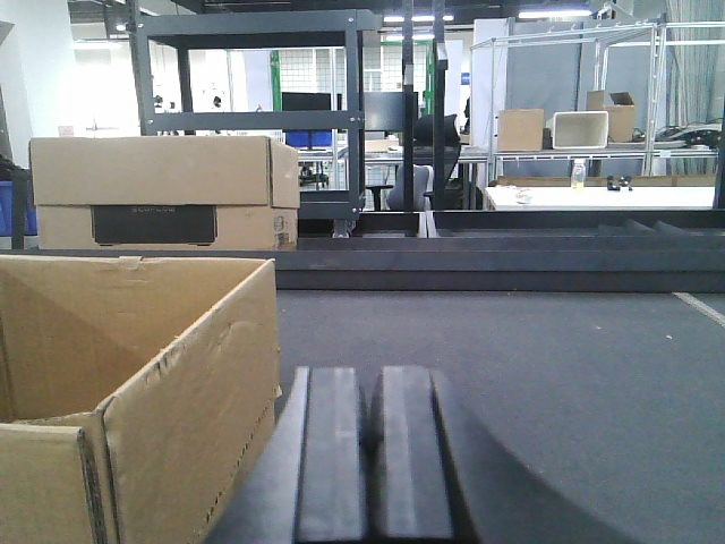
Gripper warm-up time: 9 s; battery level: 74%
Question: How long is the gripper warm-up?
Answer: 9 seconds.

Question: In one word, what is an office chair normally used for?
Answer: Sitting

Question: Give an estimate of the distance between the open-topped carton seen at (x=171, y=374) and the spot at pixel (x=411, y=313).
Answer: Around 629 mm

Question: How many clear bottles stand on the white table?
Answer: Just one.

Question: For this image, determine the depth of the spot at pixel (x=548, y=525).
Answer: Around 64 mm

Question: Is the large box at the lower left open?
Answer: Yes, it's open.

